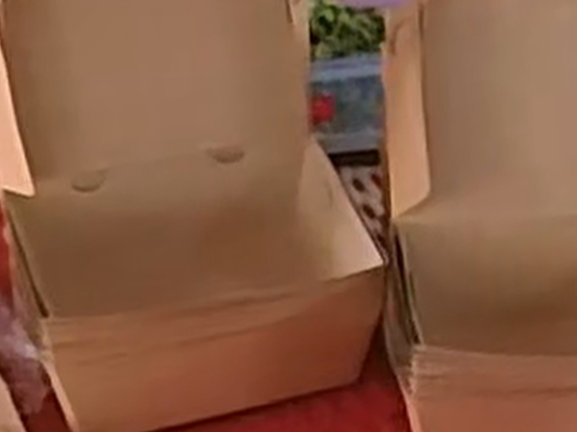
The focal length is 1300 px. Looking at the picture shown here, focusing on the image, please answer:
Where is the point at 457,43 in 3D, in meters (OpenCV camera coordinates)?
(0.071, -0.072, 0.550)

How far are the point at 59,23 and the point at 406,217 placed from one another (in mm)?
162

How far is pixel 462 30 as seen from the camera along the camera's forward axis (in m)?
0.549

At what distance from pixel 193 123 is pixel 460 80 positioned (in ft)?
0.383

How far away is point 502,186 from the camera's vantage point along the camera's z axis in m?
0.554

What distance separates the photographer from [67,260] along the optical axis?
23.05 inches

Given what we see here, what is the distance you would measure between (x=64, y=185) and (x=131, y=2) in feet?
0.295

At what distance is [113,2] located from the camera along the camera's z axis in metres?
0.524

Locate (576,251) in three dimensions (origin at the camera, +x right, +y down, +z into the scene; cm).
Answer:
(12.3, 1.5, 55.5)

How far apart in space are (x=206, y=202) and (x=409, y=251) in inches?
4.02

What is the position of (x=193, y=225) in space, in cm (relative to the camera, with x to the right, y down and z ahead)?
(-4.4, 0.5, 60.1)

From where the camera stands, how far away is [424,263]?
1.816 feet

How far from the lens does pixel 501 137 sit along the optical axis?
554 millimetres

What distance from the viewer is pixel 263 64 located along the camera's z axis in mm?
554

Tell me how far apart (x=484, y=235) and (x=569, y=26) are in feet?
0.306

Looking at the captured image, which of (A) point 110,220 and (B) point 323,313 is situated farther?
(A) point 110,220

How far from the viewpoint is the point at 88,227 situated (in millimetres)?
582

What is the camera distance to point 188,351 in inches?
20.36

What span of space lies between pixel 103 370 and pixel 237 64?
0.468 feet
